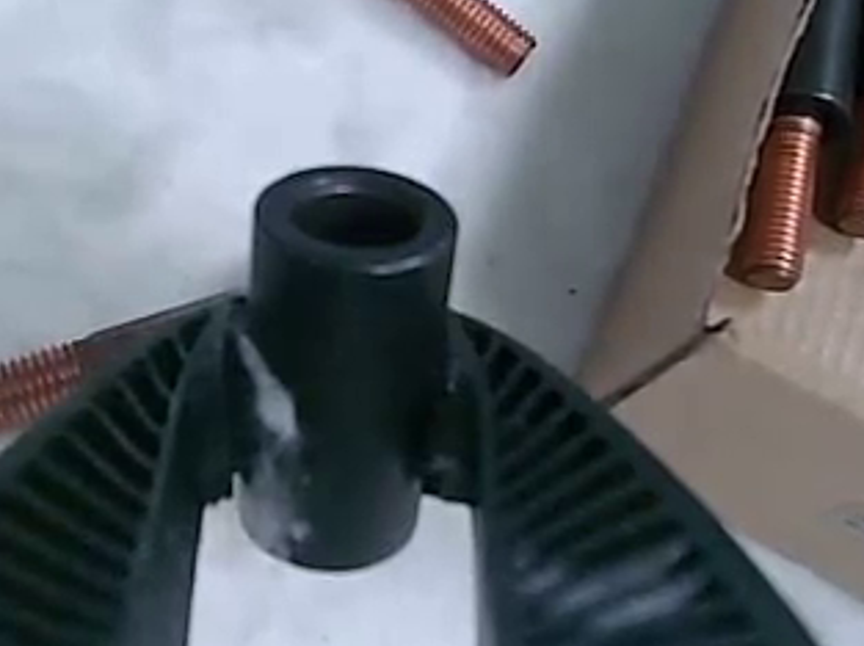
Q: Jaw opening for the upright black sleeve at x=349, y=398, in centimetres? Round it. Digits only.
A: 2
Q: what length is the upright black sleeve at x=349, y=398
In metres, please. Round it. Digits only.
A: 0.04
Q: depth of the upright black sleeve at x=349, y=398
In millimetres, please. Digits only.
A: 120
